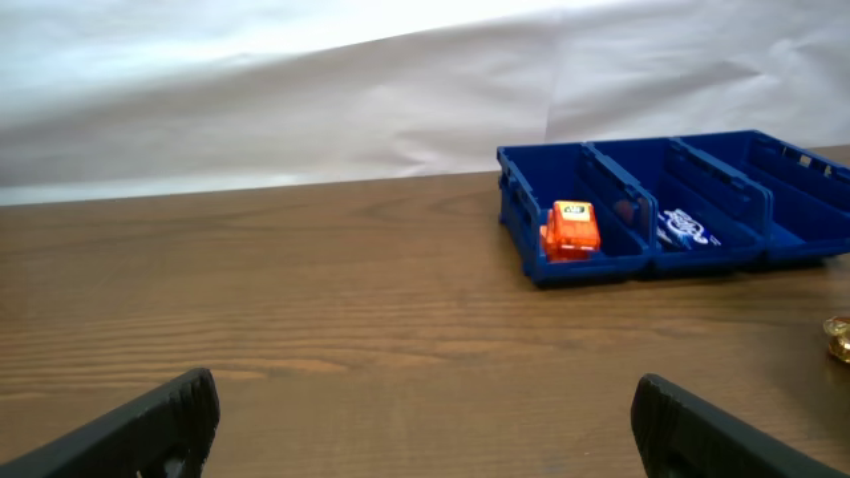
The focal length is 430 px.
To reach the orange candy near (571, 239), the hand has to go right.
Only counting the approach direction, the orange candy near (571, 239) is forward of the fingertip plane by 29 cm.
